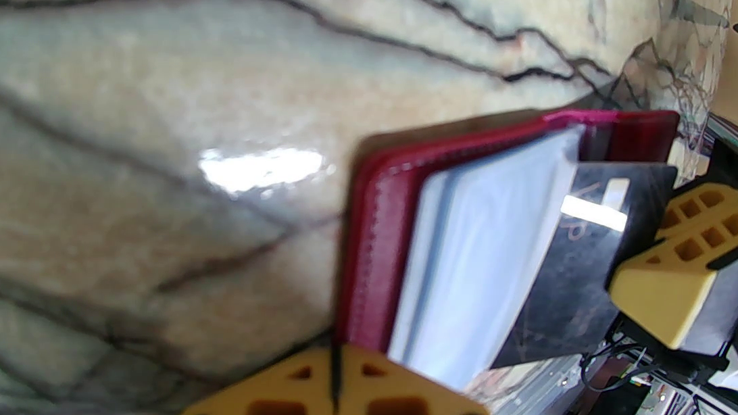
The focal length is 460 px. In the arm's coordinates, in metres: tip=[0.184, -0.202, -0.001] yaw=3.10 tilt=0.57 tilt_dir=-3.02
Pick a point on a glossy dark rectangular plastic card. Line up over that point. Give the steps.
Glossy dark rectangular plastic card: pixel (584, 267)
Spot straight below the gripper: (310, 348)
Offset right in the picture: about 0.085 m
Offset up in the picture: about -0.003 m
Picture right, in the arm's axes = (cos(yaw), sin(yaw)) = (cos(3.10), sin(3.10)) = (-0.999, 0.042)
Picture up, in the arm's axes = (-sin(yaw), cos(yaw)) = (-0.042, -0.999)
Move = offset right * picture right + offset up * picture up = 0.085 * (-0.999, 0.042) + (-0.003) * (-0.042, -0.999) = (-0.085, 0.007) m
Goal = tip + move = (0.184, -0.202) + (-0.085, 0.007) = (0.099, -0.195) m
Length of the move = sqrt((-0.085)^2 + 0.007^2) = 0.085 m
Already lined up (within 0.02 m)? 0.085 >= 0.02, so no
